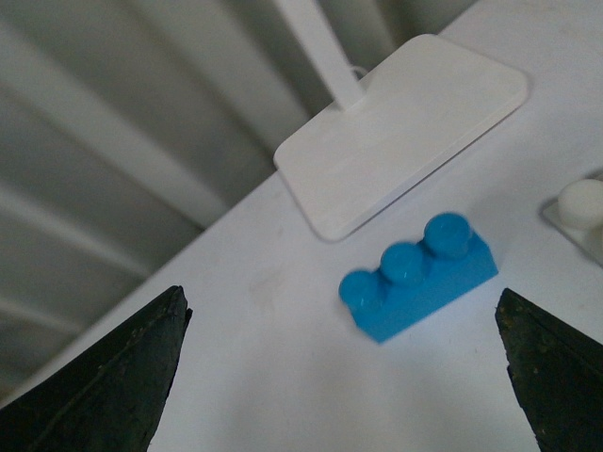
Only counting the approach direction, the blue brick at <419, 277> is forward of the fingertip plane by 11 cm.
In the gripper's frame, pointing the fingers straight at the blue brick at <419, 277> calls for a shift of 6 cm right and 7 cm down.
